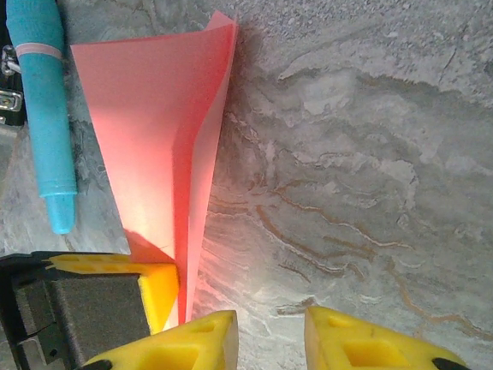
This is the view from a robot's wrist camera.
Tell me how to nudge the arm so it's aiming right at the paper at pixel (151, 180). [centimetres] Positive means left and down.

(6.1, -0.6)

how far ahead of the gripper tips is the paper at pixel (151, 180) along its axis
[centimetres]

9.3

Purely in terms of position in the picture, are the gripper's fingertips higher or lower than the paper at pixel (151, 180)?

lower

